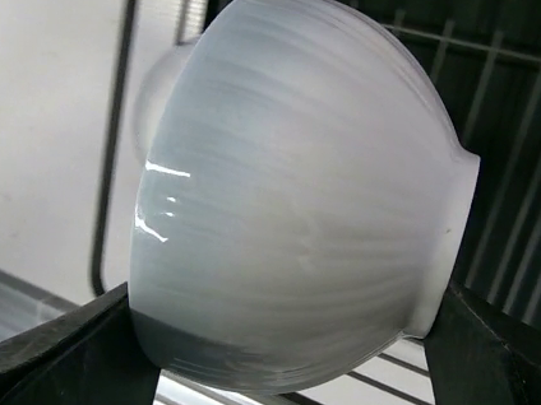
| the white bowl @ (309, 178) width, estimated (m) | 0.071 |
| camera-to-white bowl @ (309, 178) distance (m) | 0.101 |
